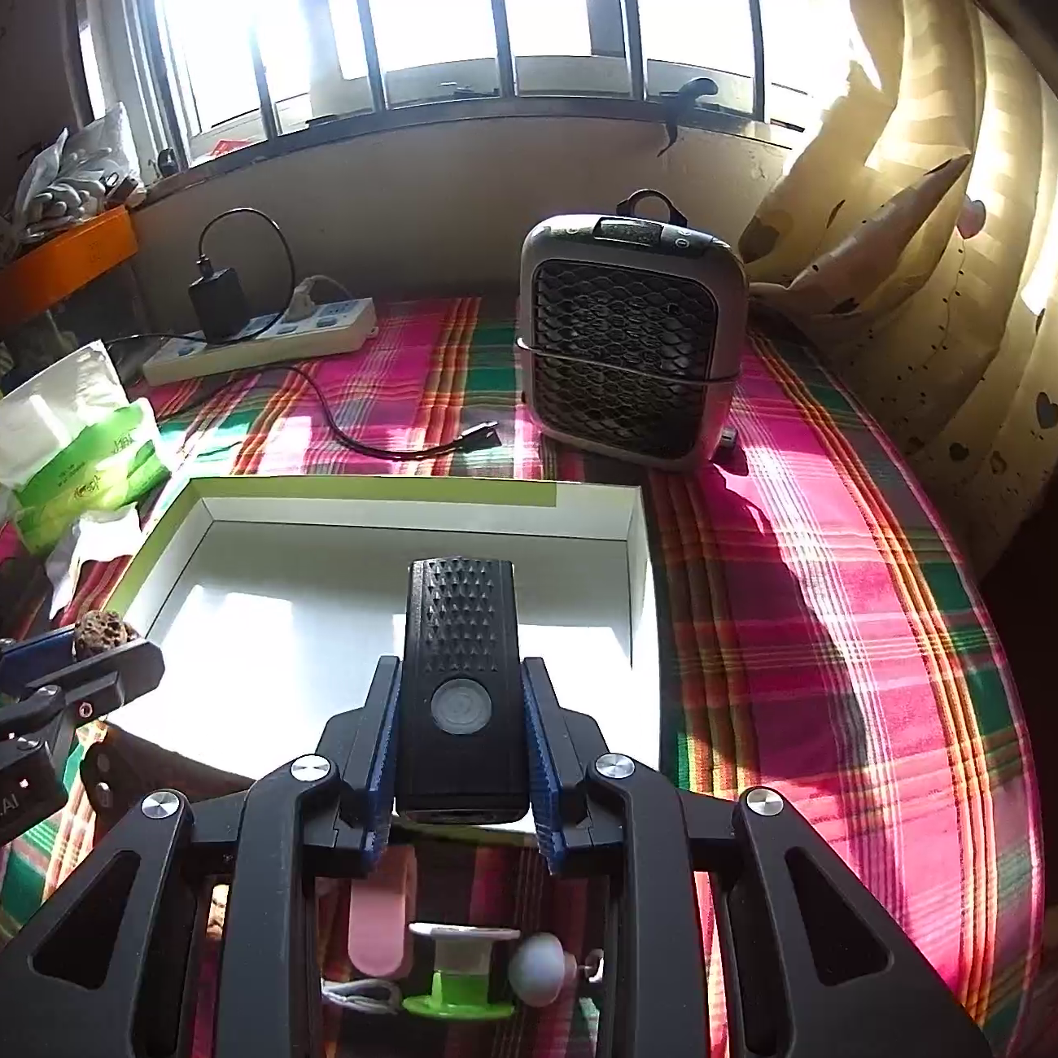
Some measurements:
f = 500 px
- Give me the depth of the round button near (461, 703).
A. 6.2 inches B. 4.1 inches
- B
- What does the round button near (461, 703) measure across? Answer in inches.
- 0.5 inches
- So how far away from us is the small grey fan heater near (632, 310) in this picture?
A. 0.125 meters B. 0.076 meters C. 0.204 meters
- C
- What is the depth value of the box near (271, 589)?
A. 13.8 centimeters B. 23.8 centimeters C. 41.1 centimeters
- B
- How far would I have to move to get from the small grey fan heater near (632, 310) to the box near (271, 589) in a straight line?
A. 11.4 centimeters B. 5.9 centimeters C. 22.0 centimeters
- C
